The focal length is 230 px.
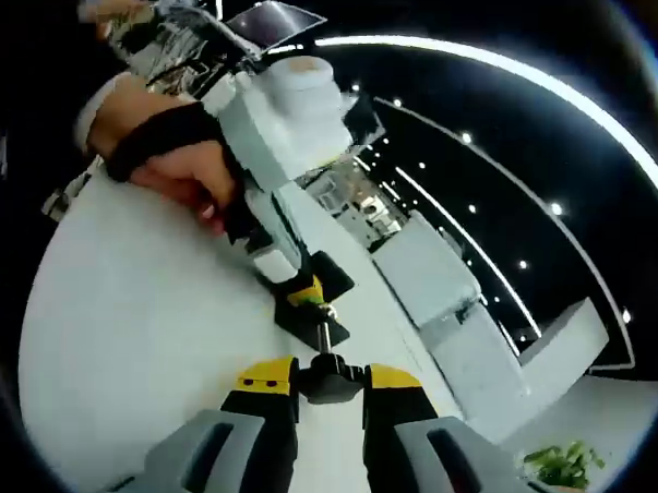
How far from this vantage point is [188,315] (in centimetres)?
10.0

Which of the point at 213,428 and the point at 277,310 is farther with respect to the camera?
the point at 277,310

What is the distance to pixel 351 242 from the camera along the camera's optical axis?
82.6 centimetres

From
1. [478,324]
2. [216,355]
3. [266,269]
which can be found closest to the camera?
[216,355]

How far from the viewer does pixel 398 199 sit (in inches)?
197.87

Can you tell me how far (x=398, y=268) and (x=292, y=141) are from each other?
821mm

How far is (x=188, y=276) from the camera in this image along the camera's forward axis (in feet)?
0.385

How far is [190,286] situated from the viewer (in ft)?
0.376

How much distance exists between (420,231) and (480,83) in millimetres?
2556

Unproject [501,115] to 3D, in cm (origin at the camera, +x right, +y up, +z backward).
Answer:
(206.0, 160.2, -183.7)

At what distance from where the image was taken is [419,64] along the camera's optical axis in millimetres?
2390

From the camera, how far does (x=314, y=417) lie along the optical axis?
0.118 metres

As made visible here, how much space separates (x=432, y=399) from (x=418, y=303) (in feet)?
1.503

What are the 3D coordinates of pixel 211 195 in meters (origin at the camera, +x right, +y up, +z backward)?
(-0.077, 0.033, -0.133)

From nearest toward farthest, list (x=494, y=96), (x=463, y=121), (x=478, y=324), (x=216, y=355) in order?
1. (x=216, y=355)
2. (x=478, y=324)
3. (x=494, y=96)
4. (x=463, y=121)

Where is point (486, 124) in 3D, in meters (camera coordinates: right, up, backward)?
(2.076, 1.636, -2.210)

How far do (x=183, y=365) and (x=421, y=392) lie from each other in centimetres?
10.2

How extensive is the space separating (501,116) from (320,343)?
3163 millimetres

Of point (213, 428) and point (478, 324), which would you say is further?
point (478, 324)

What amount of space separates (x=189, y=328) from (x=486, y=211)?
4.718 metres

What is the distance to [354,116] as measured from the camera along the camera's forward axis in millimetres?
1755

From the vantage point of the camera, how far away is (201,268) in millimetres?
132

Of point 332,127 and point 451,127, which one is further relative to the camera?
point 451,127
